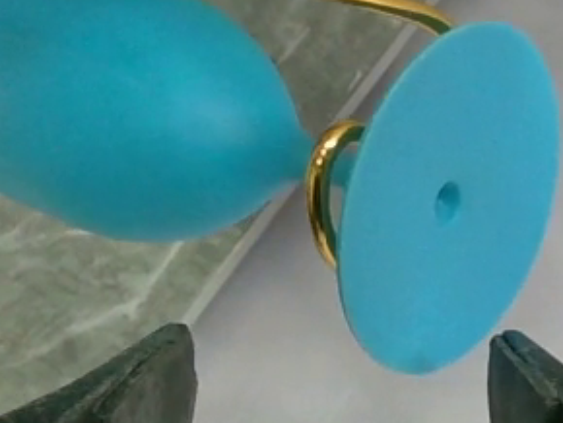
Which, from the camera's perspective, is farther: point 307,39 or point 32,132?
point 307,39

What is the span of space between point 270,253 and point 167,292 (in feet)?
0.300

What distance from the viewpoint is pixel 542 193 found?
6.96 inches

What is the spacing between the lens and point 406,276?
5.92 inches

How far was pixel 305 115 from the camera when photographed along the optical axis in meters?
0.514

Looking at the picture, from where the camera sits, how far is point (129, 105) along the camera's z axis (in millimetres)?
198

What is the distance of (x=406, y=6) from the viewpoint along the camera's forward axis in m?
0.143

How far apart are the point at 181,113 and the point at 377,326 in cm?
8.1

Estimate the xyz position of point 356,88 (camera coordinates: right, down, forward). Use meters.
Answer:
(0.054, -0.087, 0.543)

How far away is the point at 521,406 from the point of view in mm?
108

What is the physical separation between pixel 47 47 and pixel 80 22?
0.011m

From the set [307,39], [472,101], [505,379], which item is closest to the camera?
[505,379]

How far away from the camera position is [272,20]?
1.570 feet

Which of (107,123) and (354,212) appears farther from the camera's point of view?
(107,123)

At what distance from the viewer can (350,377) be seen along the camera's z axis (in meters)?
0.443

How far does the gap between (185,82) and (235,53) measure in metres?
0.017

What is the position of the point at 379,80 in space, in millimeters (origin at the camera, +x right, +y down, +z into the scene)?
(75, -99, 581)
